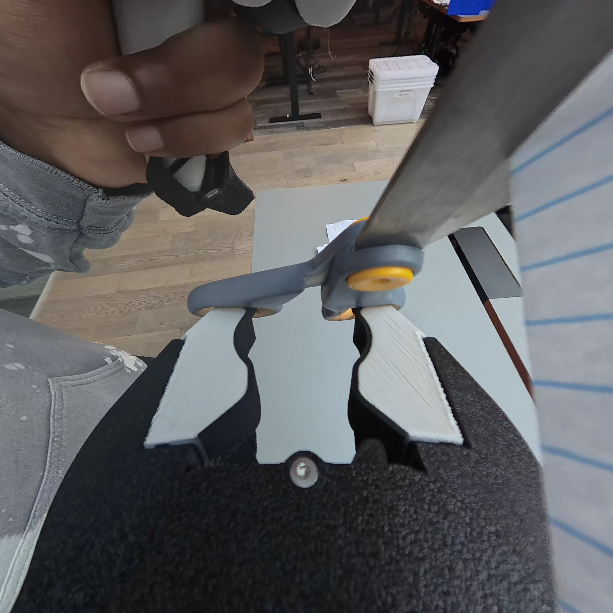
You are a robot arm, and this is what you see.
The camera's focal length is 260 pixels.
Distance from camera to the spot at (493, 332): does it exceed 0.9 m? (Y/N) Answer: N.
